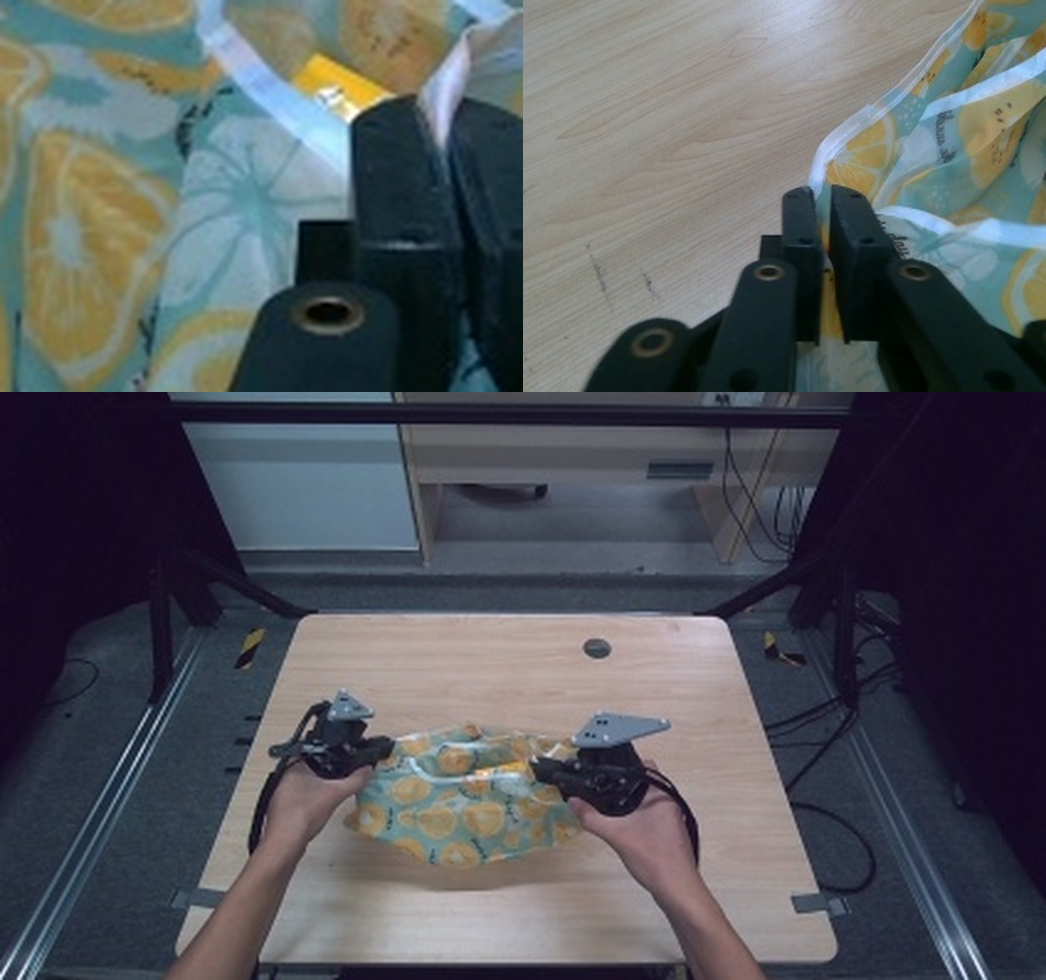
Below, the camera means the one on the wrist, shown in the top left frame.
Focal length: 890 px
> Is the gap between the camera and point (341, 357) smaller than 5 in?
yes
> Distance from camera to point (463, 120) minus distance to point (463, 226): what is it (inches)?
0.8
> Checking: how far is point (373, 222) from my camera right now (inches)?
3.3
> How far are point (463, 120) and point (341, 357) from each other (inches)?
2.0
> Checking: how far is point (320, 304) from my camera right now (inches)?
2.9
